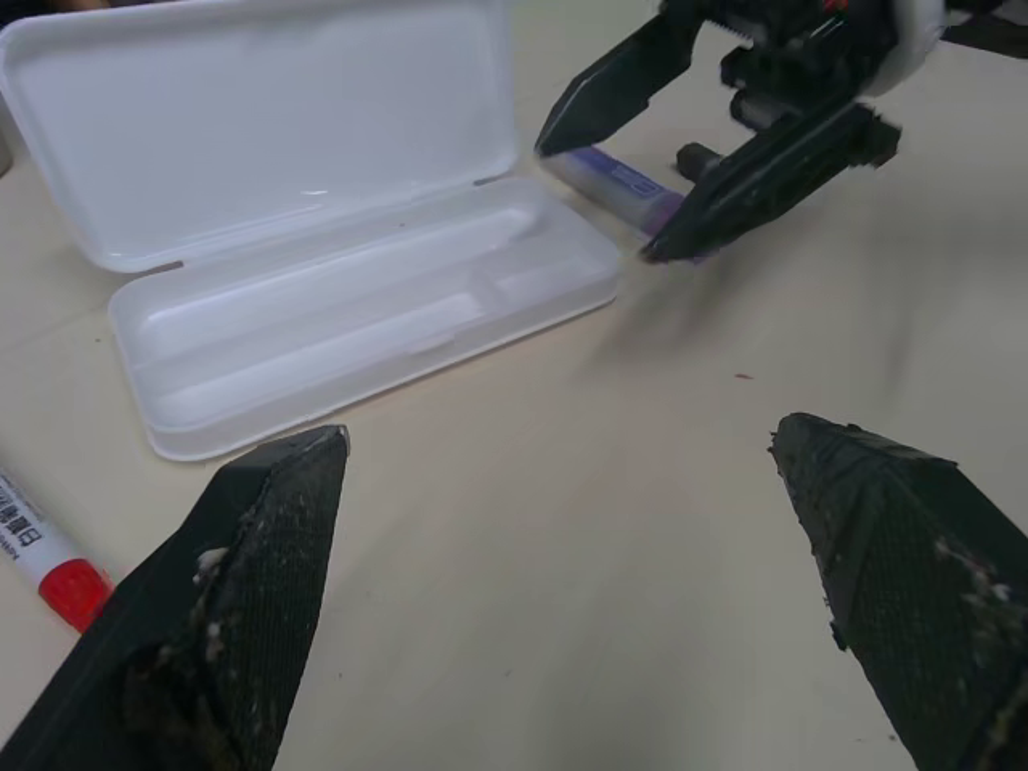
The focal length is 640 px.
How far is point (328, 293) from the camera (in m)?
0.278
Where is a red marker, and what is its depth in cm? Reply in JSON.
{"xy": [73, 587], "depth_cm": 17.8}
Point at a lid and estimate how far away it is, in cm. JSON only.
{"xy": [137, 116], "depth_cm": 25.0}
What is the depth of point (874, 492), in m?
0.075
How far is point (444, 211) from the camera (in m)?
0.321
